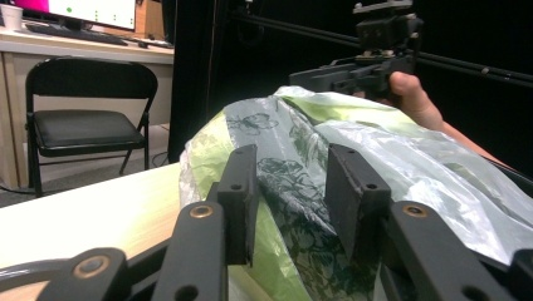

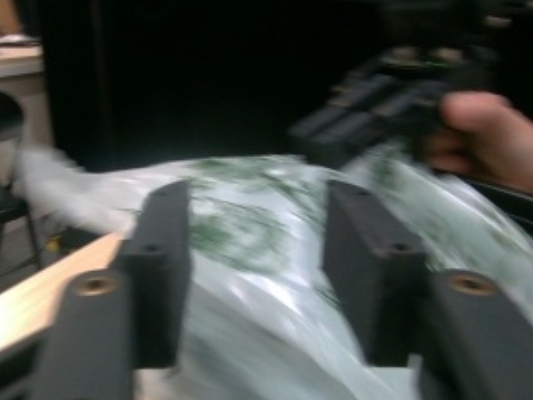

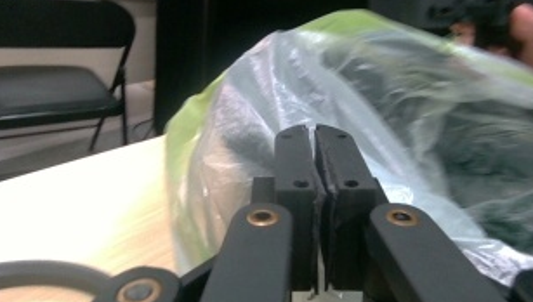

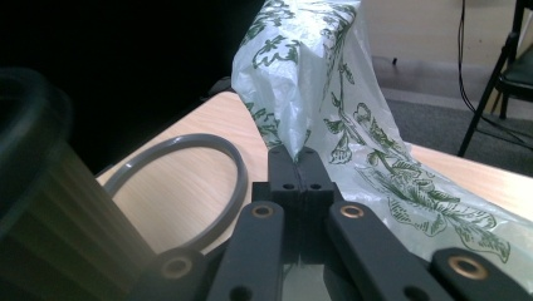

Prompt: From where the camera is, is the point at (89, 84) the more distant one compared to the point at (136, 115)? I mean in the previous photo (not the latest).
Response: nope

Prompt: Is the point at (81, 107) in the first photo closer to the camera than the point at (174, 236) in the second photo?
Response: nope

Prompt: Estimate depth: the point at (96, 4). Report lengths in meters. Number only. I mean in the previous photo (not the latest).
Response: 1.07

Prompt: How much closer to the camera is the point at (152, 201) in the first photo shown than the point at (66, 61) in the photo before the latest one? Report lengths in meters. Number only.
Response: 1.07

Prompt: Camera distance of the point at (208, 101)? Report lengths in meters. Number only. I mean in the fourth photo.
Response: 0.64

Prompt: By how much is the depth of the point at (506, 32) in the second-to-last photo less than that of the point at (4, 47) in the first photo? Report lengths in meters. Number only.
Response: 0.81

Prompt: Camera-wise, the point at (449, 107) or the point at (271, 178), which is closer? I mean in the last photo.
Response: point at (271, 178)

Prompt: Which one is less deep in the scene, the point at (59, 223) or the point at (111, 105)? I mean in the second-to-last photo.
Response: point at (59, 223)

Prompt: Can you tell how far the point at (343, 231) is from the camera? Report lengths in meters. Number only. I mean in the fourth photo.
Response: 0.06

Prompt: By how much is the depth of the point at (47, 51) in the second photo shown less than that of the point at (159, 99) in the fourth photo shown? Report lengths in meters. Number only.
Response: 0.21

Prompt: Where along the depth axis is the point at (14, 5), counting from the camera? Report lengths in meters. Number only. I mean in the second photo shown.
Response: 1.89

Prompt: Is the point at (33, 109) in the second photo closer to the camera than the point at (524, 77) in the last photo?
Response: nope

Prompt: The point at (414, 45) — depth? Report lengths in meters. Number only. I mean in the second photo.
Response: 0.29

